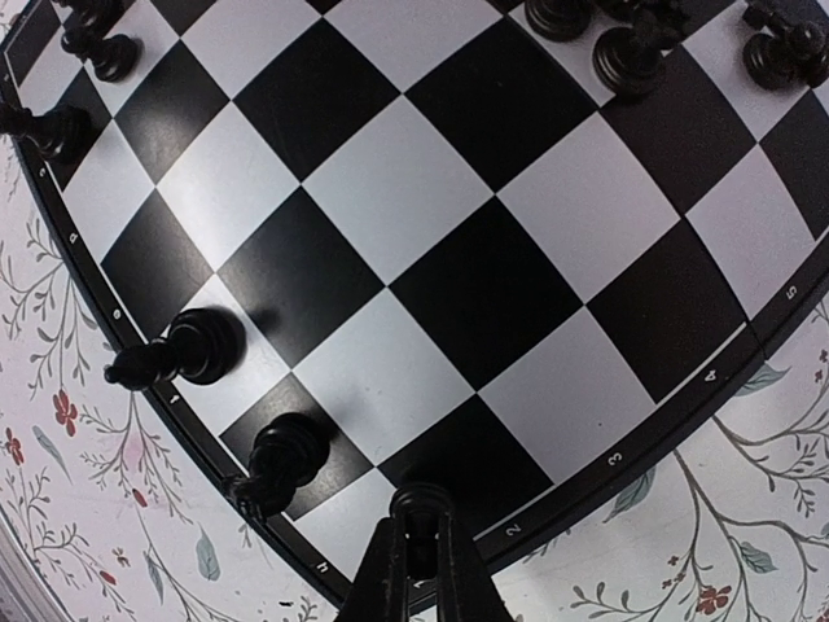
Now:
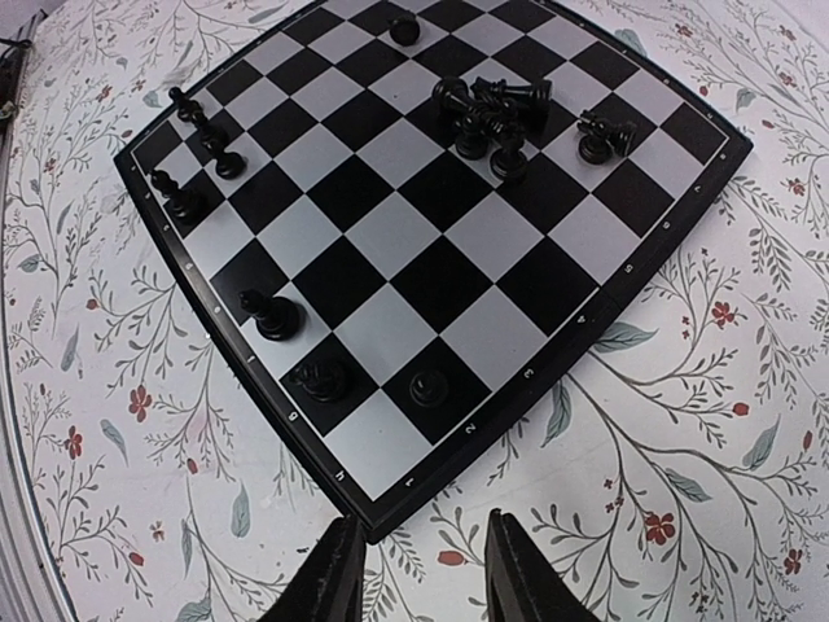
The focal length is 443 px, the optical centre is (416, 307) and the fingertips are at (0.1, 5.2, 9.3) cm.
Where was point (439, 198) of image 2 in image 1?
[491, 119]
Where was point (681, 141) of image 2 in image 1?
out of view
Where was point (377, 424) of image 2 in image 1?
[371, 512]
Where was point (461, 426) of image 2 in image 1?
[500, 527]
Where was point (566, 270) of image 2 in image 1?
[704, 286]
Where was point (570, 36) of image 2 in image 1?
out of view
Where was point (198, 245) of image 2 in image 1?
[81, 203]
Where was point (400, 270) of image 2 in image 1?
[412, 264]
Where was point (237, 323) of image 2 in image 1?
[146, 339]
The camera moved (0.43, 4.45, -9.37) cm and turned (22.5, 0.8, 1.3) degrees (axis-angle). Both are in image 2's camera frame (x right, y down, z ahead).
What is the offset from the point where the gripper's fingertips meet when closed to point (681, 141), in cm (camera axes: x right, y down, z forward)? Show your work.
Match in image 1: out of view, so can't triangulate
Estimated depth ≈ 19.1 cm
Right of the camera ≈ 13.8 cm
Down from the camera ≈ -8.6 cm
From the fingertips = (right, down, depth) - fingertips = (13.8, -8.6, 19.1) - (0.1, 5.2, 9.3) = (13.7, -13.8, 9.8) cm
Between the fingers? no
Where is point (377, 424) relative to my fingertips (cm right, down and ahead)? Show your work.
Match in image 1: (371, 512)
Lens distortion: significant, but it mostly cancels in the depth
With the camera's turn undone = (371, 512) rotated by (-22.5, -0.8, -1.3) degrees = (357, 790)
Parallax in y = 790 - 424 = 366 px
Pixels from centre = 790 - 307 = 483 px
Depth = (focal length · move down - pixels from centre · move ahead) / parallax = (443 · 4.45 - 483 · (-9.37)) / 366 = (1971.35 - (-4525.71)) / 366 = 6497.06 / 366 = 17.8 cm
Right of the camera = (x - centre x) · depth / focal length = (377 - 416) · 17.8 / 443 = -1.6 cm
Down from the camera = (y - centre y) · depth / focal length = (424 - 307) · 17.8 / 443 = 4.7 cm
From the fingertips = (right, down, depth) - fingertips = (-1.6, 4.7, 17.8) - (0.1, 5.2, 9.3) = (-1.7, -0.5, 8.5) cm
Between the fingers? no
